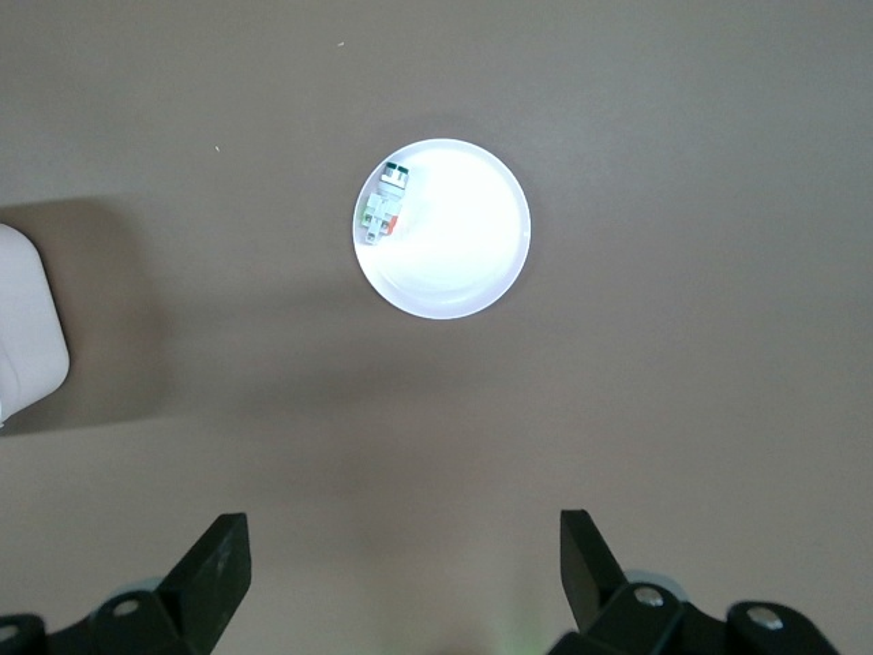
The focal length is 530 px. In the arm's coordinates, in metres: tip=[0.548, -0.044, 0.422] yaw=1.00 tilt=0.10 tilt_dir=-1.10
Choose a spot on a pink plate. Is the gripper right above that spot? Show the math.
Pink plate: at (464, 259)
Going straight down, the gripper lands at: (445, 306)
Offset right in the image ≈ 0.019 m
Offset up in the image ≈ 0.049 m
Image right, in the arm's axes = (cos(yaw), sin(yaw)) = (cos(1.00), sin(1.00)) = (0.540, 0.841)
Image up, in the arm's axes = (-sin(yaw), cos(yaw)) = (-0.841, 0.540)
Move = offset right × image right + offset up × image up = 0.019 × (0.540, 0.841) + 0.049 × (-0.841, 0.540) = (-0.031, 0.042) m
New position = tip + move = (0.548, -0.044) + (-0.031, 0.042) = (0.517, -0.002) m
Distance to move = √((-0.031)² + 0.042²) = 0.052 m
Lined up (within 0.02 m)? 0.052 ≥ 0.02, so no
